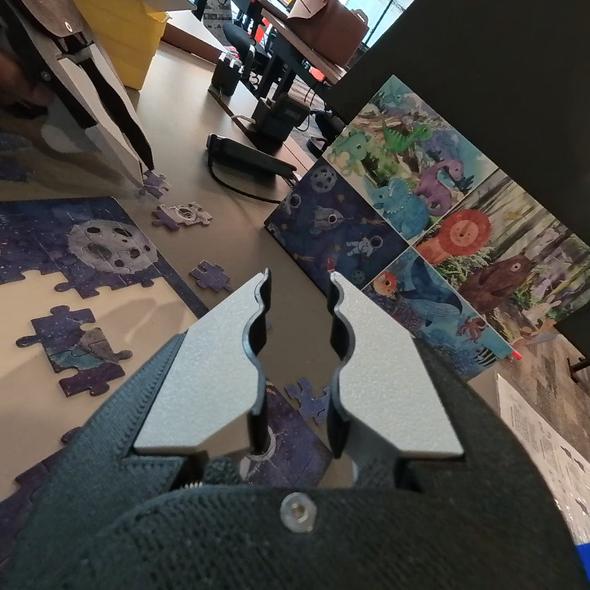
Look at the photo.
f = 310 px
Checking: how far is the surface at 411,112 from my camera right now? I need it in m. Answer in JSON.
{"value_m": 0.330}

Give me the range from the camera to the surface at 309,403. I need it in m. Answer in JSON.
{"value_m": 0.261}

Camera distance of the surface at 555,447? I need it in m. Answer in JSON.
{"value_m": 0.460}

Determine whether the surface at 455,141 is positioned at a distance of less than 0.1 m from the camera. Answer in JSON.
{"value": false}

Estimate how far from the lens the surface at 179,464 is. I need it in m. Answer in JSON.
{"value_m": 0.060}

